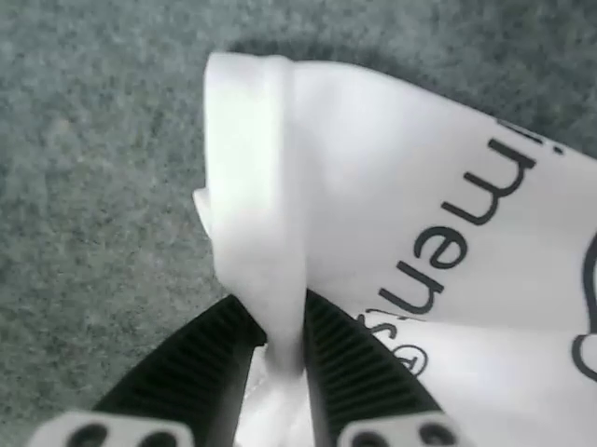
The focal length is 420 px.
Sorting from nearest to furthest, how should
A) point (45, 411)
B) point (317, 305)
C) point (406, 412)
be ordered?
1. point (406, 412)
2. point (317, 305)
3. point (45, 411)

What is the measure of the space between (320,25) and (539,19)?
0.147 feet

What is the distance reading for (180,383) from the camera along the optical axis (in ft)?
0.291

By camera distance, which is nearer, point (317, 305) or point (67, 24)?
point (67, 24)

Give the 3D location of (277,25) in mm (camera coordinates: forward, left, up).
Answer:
(87, 6, 41)

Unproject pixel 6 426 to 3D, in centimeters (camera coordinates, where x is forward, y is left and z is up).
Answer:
(14.2, 10.3, -6.9)

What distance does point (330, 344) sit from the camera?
0.101 m

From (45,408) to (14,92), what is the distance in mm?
103

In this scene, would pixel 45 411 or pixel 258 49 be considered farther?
pixel 45 411

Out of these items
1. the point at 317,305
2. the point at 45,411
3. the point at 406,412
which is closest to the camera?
the point at 406,412

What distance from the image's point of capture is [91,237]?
109 millimetres

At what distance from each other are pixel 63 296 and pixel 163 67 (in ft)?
0.233

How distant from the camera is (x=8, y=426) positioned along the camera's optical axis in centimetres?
14.2

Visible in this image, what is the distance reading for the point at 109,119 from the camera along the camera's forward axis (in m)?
0.095

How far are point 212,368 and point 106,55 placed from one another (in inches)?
2.81

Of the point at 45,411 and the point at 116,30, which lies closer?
the point at 116,30

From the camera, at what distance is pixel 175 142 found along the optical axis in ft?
0.319

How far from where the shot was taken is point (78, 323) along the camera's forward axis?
12.2cm

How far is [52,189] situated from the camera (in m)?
0.103

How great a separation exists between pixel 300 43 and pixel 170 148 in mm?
38

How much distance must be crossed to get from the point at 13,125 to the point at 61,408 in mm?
94

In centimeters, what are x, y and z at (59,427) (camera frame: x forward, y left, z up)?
(7.2, 4.2, -3.5)

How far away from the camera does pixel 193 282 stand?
0.376ft
